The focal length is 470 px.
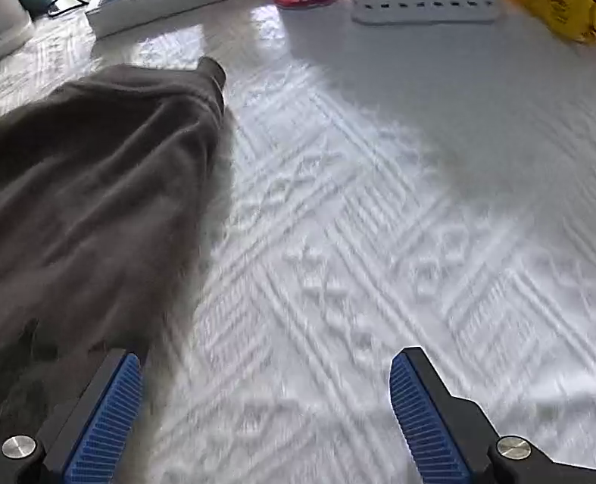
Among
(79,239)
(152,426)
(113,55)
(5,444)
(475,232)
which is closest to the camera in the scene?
(5,444)

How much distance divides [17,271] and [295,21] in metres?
0.224

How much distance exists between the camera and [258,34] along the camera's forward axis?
0.279 metres

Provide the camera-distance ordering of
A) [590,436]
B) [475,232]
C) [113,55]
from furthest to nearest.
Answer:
[113,55], [475,232], [590,436]

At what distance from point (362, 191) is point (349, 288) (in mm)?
44

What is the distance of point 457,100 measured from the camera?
8.09 inches

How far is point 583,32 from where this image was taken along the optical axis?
201mm

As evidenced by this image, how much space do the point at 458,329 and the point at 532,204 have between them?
0.201 ft

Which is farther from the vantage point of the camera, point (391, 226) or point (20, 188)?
point (20, 188)

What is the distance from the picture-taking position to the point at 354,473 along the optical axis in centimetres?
12.2

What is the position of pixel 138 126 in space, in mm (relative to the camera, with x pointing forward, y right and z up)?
(201, -72, 53)

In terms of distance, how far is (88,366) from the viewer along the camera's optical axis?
0.145 m

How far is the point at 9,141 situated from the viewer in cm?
21.4

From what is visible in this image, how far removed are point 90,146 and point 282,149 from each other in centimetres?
9.3

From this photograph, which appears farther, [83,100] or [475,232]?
[83,100]

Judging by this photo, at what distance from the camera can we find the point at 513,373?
0.129m

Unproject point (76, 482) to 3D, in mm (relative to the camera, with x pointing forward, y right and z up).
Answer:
(69, -39, -44)

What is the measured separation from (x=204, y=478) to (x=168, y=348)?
0.048 metres

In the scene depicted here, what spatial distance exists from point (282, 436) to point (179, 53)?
0.249 m

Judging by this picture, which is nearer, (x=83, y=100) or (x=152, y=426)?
(x=152, y=426)

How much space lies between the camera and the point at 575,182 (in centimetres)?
16.5

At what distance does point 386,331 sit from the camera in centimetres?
14.7

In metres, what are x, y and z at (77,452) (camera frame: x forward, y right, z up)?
(0.074, -0.040, -0.040)
